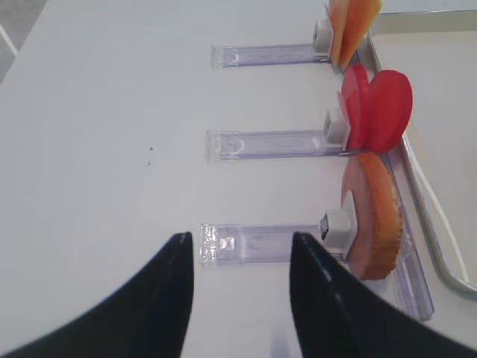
Input: Report the longest visible dimension of the tomato slice located at (390, 87).
Output: 7.5 centimetres
